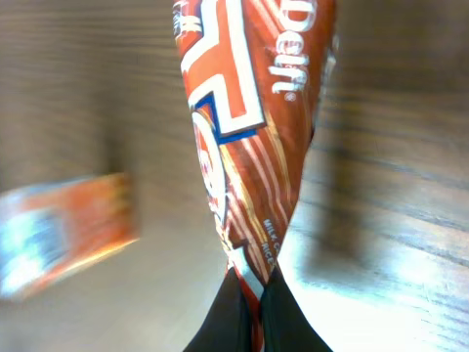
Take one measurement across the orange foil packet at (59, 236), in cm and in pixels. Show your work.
True size ≈ 5.5 cm
Edges: (42, 184), (71, 272)
Size in pixels = √((71 - 42)² + (272 - 184)²) = 93 px
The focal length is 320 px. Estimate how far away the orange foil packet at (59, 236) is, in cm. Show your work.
Depth = focal length · true size / size in pixels = 320 · 5.5 / 93 = 18.9 cm
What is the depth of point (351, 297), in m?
0.16
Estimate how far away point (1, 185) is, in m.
0.33
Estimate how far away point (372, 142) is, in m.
0.15
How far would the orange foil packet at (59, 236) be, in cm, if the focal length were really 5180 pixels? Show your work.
Depth = focal length · true size / size in pixels = 5180 · 5.5 / 93 = 306.3 cm
